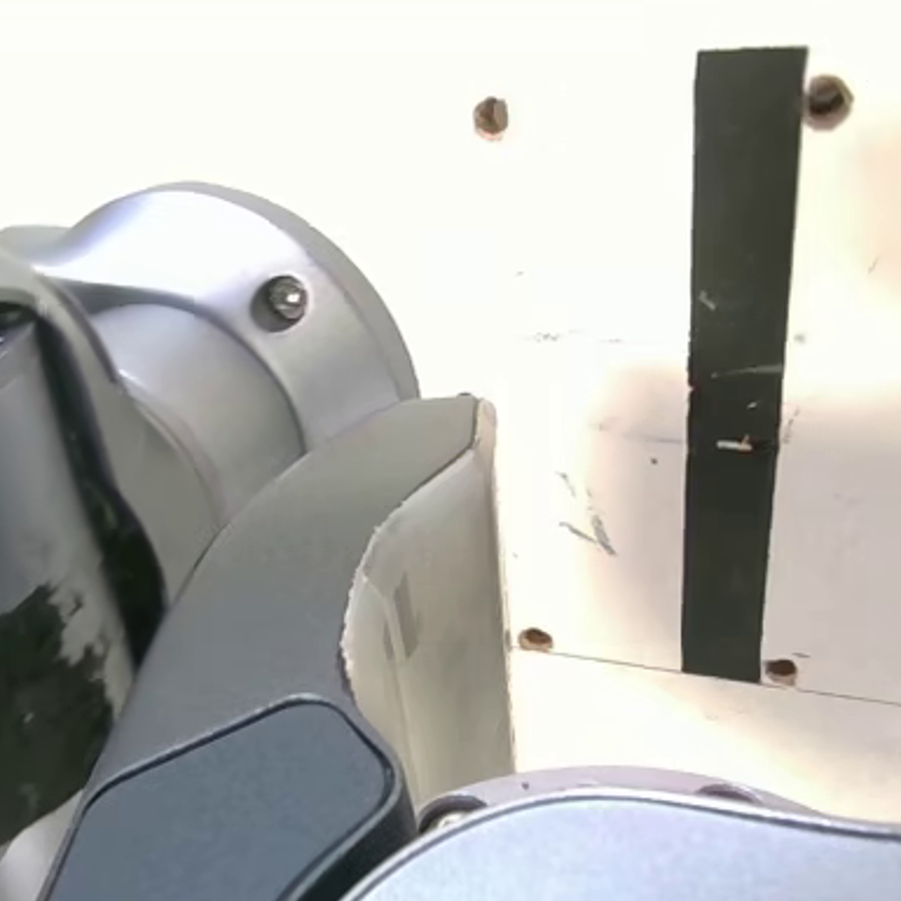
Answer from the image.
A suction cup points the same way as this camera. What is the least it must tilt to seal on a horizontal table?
34°
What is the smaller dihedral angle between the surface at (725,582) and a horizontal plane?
1°
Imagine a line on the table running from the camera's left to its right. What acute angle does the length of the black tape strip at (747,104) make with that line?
84°
